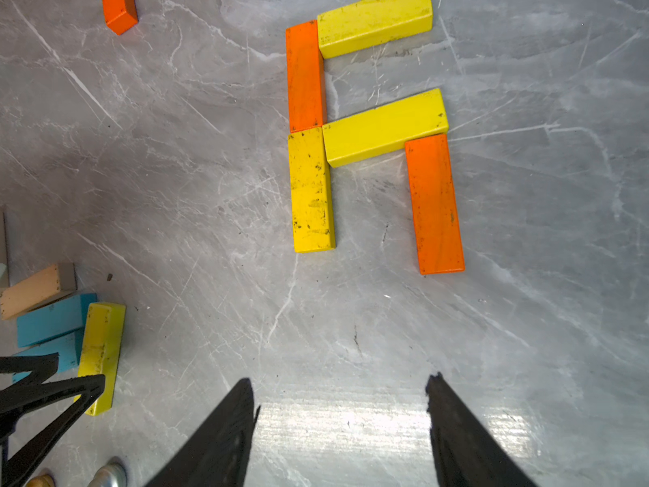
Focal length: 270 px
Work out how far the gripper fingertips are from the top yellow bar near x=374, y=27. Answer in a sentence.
The gap between the jaw tips and the top yellow bar near x=374, y=27 is about 23.7cm.
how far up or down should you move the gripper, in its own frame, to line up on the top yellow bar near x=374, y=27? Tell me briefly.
It's 13.0cm up.
